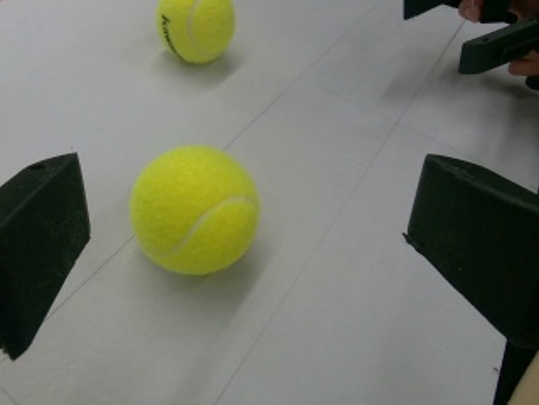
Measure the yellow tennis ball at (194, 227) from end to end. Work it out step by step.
True size ≈ 6.2 cm
Opposite edges: (194, 145), (194, 274)
Apparent size = 274 - 145 = 129 px
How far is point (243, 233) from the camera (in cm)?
17.4
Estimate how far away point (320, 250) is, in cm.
22.2
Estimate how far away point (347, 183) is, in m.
0.26
